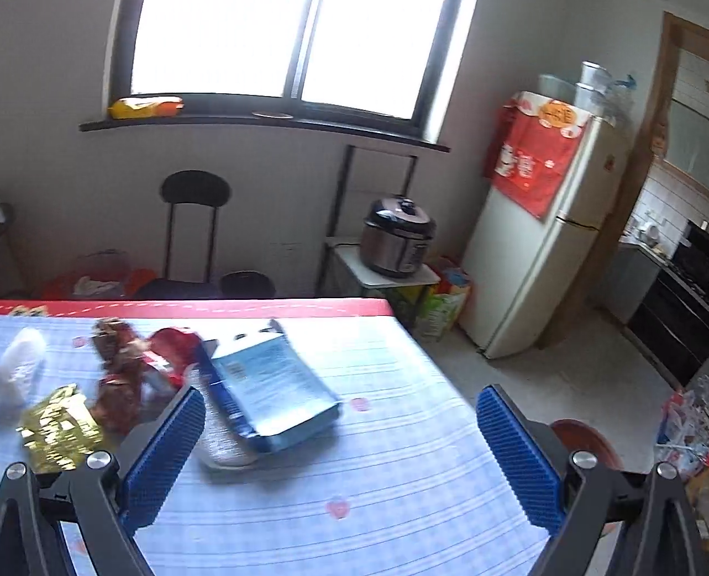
How far does the surface at <539, 236> lie from the point of view of this shot?
137.6 cm
Report the point-to-point distance between the surface at <426, 223> and the surface at <290, 158>.
57.5 cm
The surface at <215, 568> — depth?
22.7 cm
the depth at the surface at <426, 223>?
124.2 cm
